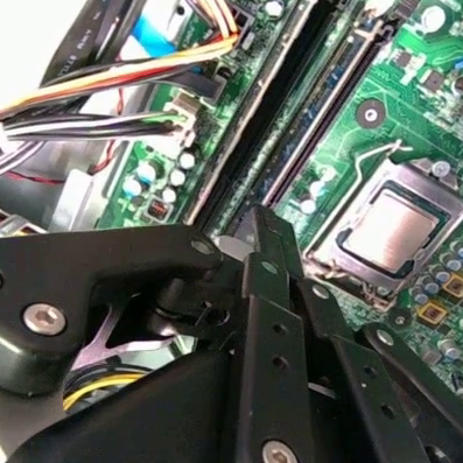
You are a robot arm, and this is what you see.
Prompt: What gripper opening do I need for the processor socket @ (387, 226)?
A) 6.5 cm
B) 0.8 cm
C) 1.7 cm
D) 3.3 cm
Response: A

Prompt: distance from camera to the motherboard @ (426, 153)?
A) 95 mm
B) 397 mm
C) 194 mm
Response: C

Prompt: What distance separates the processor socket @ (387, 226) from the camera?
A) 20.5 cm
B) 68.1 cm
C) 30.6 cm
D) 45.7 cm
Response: A

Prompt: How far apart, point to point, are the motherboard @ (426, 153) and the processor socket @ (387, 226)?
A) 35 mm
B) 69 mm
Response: A

